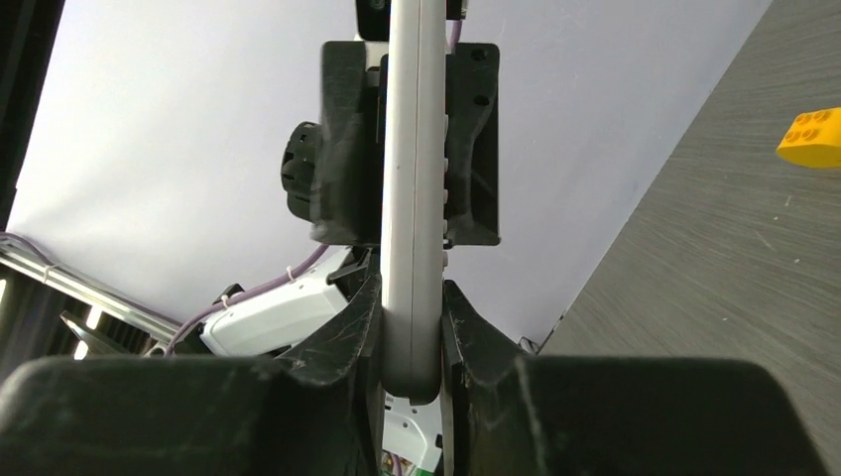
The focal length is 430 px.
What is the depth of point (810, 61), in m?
0.439
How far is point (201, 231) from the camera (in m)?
0.762
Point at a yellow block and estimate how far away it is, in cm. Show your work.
Position in the image: (810, 146)
Opposite edges: (808, 112), (808, 167)
Apparent size = 167 - 112 = 55 px
Physical size ≈ 4.6 cm
Distance = focal length × physical size / apparent size = 430 × 4.6 / 55 = 36.0 cm
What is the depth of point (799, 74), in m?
0.445
